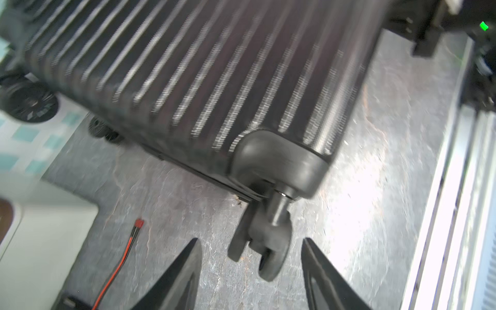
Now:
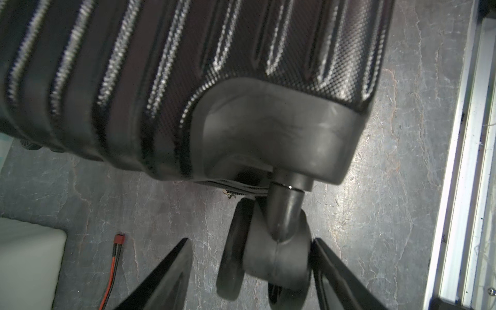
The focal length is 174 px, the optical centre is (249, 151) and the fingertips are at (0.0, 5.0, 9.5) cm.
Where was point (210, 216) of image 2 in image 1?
[216, 221]
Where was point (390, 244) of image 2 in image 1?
[366, 280]
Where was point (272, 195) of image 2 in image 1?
[272, 197]
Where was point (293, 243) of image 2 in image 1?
[280, 227]
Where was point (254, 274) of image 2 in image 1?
[254, 238]
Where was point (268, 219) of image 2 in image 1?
[267, 211]
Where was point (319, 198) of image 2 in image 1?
[310, 225]
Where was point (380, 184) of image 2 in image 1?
[364, 224]
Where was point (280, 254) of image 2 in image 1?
[271, 231]
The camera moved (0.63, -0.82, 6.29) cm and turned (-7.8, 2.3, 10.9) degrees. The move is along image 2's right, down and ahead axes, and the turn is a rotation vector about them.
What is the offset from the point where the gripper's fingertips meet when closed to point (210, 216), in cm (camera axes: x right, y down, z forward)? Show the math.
Same point in image 1: (216, 221)
Lens distortion: small, but non-square pixels can throw off triangulation
Depth by eye ≈ 27.0 cm
Right of the camera ≈ -6.0 cm
Down from the camera ≈ 9.6 cm
From the fingertips = (right, down, depth) - fingertips = (-6.0, 9.6, 27.0) - (0.0, 5.0, 9.5) = (-6.0, 4.6, 17.5) cm
Is that point where the fingertips would close? no
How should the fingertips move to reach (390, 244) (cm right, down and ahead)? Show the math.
Same point in image 1: (366, 280)
Lens distortion: small
Corrected for the turn = (366, 280) rotated by (7.8, -2.3, -10.9) degrees = (366, 223)
Shift in x = 366 - 390 = -24 px
Pixels from centre = 366 - 249 = 117 px
Depth = (focal length × move right - pixels from centre × move ahead) / shift = (174 × 0.63 - 117 × 6.29) / (-24) = (109.62 - 735.93) / (-24) = -626.31 / (-24) = 26.1 cm
Right of the camera ≈ 21.2 cm
Down from the camera ≈ 13.2 cm
From the fingertips = (right, down, depth) - fingertips = (21.2, 13.2, 26.1) - (0.0, 5.0, 9.5) = (21.2, 8.2, 16.6) cm
Is that point where the fingertips would close? no
